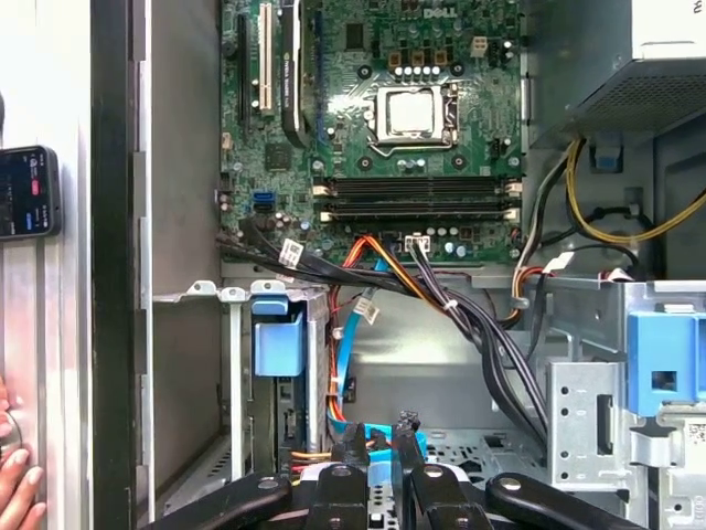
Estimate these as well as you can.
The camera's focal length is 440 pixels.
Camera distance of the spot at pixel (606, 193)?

That's 354 mm.

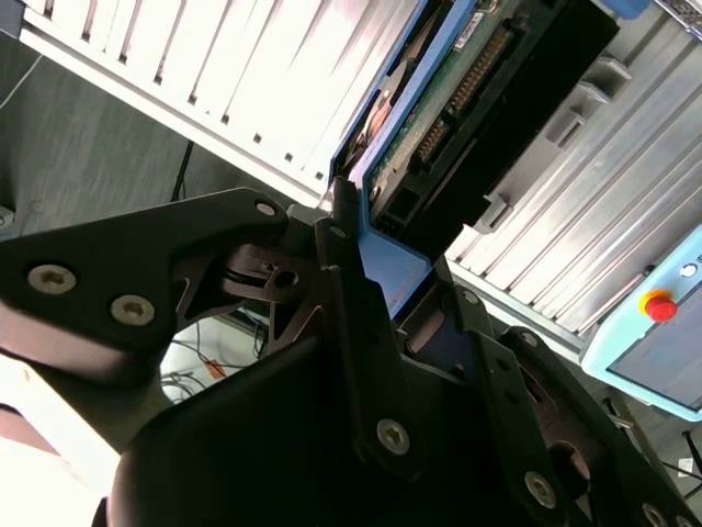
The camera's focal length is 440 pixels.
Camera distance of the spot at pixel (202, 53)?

That's 444 mm.

